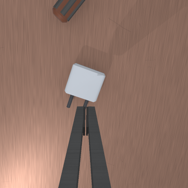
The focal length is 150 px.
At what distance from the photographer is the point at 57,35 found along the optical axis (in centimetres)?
16.9

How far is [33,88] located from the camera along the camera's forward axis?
0.593ft

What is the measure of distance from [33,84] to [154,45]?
0.510 ft

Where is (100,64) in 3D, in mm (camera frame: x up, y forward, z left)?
(36, 179, -8)

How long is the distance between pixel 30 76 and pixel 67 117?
0.069 metres

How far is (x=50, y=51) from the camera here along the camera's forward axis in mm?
173

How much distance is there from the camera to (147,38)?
0.577ft

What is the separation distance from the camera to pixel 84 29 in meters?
0.170

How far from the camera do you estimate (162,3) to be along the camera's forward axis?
0.553ft

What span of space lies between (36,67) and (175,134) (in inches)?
8.17

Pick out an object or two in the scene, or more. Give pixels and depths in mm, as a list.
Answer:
- plug (84, 84): 167 mm

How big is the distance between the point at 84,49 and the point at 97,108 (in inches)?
3.01

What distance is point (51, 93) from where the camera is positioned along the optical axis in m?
0.184

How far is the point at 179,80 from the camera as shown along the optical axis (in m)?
0.190

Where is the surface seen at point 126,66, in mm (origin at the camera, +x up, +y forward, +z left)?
(35, 182, -41)
